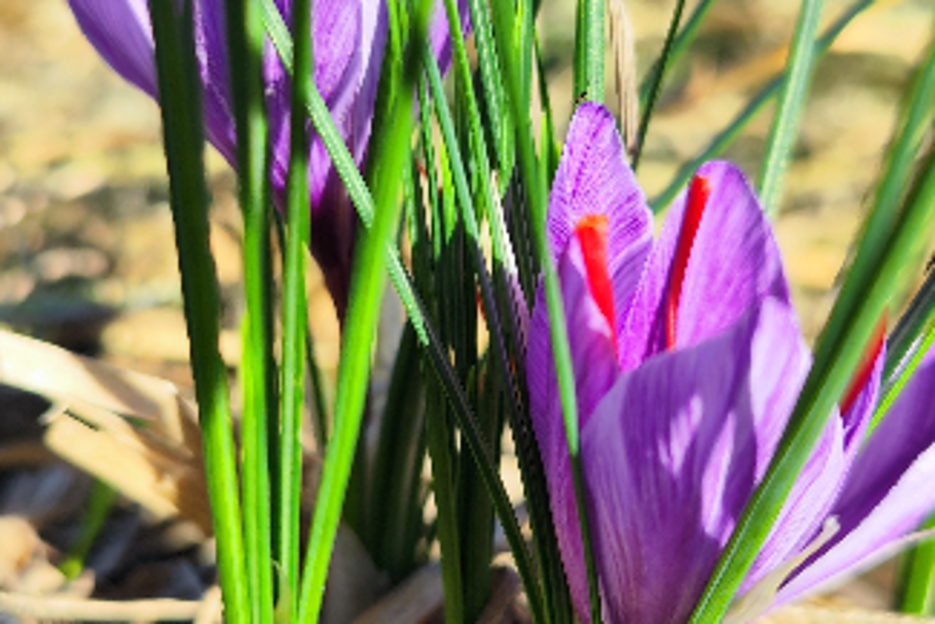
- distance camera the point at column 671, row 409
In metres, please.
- 0.172 m.
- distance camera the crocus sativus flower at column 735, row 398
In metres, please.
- 0.169 m.
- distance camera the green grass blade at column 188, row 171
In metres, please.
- 0.156 m.
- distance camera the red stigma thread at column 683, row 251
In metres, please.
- 0.181 m.
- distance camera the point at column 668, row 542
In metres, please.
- 0.180 m.
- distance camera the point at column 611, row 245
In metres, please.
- 0.185 m.
